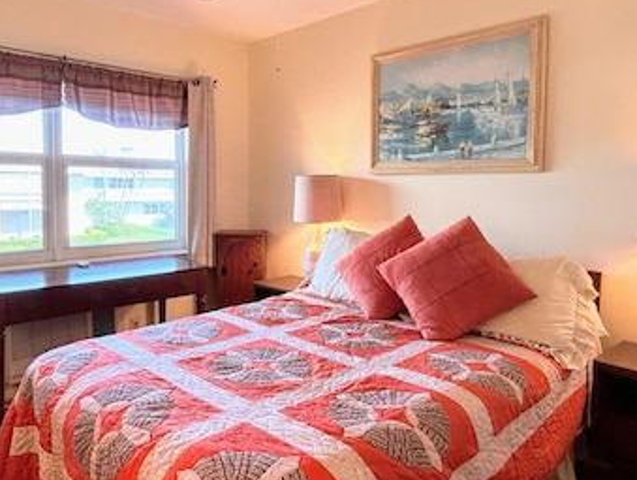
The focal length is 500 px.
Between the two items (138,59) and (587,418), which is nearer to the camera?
(587,418)

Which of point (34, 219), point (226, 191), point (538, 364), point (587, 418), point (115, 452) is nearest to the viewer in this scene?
point (115, 452)

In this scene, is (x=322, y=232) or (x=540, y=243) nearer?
(x=540, y=243)

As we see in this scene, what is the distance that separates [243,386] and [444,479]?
0.62 m

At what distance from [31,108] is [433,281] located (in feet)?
8.15

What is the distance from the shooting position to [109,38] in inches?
125

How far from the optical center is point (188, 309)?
12.3ft

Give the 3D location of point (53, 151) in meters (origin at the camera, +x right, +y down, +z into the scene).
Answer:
(-1.68, -0.56, 3.08)

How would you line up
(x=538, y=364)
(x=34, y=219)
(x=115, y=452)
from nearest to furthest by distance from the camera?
(x=115, y=452) → (x=538, y=364) → (x=34, y=219)

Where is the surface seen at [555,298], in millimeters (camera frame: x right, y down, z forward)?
(973, 234, 2132)

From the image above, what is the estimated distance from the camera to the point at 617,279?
2373 mm

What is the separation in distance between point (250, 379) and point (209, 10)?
2585mm

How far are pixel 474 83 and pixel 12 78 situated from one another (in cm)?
261

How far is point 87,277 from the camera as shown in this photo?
2765 mm

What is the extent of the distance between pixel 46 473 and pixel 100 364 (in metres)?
0.35

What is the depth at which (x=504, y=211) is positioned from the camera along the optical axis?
2.71 metres

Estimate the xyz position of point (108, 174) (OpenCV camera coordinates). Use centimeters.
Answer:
(-145, -46, 338)

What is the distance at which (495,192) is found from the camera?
8.98ft

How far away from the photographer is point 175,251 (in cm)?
380

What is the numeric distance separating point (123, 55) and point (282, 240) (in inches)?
68.5

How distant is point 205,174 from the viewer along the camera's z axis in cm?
367

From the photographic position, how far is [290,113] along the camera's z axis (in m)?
3.73

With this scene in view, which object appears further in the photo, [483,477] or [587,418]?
[587,418]
